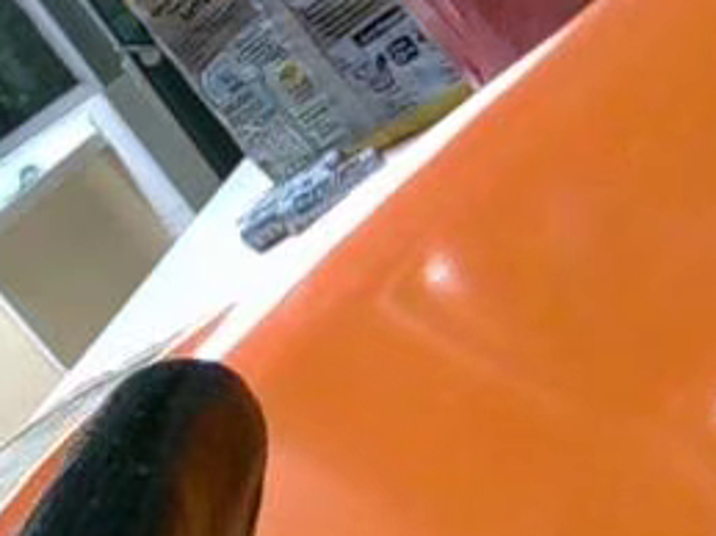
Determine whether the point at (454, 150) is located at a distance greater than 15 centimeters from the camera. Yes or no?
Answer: yes
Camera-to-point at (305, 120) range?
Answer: 48.4 centimeters.
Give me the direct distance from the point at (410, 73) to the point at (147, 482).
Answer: My estimate is 38.6 centimeters.
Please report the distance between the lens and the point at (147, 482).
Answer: 7.5 centimeters or so.
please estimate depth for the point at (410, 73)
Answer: Close to 44.8 centimeters.
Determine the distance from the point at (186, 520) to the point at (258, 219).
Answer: About 38.1 centimeters.
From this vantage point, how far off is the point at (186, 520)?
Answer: It's about 7.5 centimeters away.
